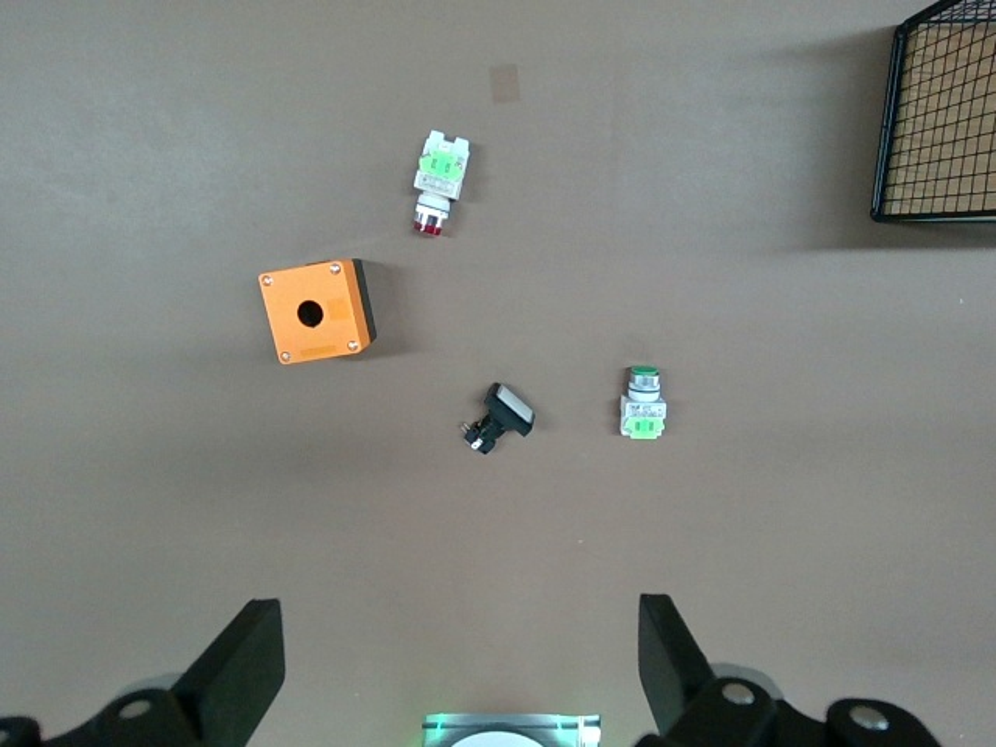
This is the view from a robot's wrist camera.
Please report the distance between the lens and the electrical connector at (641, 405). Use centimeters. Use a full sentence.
The distance from the camera to the electrical connector at (641, 405) is 55.4 cm.
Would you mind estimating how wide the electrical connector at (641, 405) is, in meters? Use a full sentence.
A grasp on the electrical connector at (641, 405) requires a jaw opening of about 0.040 m.
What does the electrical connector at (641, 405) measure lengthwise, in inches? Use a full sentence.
The true length of the electrical connector at (641, 405), not its pixel size, is 2.7 in.
